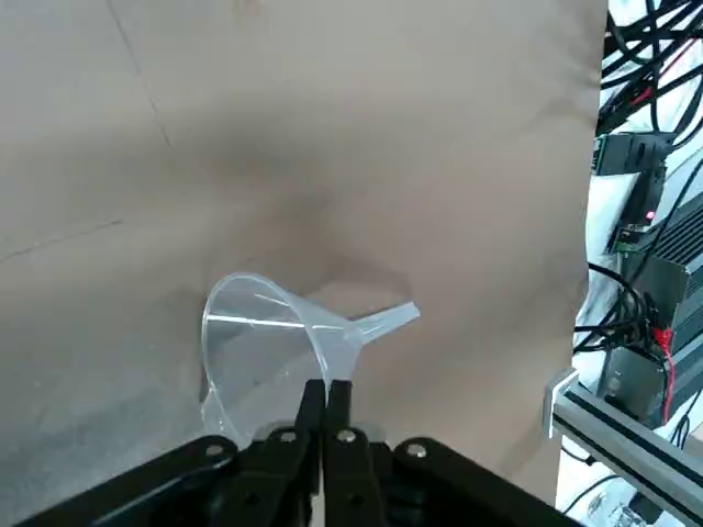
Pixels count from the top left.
- the surface at column 432, row 276 or the surface at column 391, row 139 nearer camera: the surface at column 391, row 139
- depth to the surface at column 58, row 463: 19.5 cm
- nearest to cam (the surface at column 30, row 44|the surface at column 623, row 129): the surface at column 30, row 44
- the surface at column 566, row 155 depth: 31.1 cm
- the surface at column 623, row 129 to the surface at column 30, row 44 straight line: 38.3 cm
- the surface at column 422, row 355 depth value: 30.7 cm
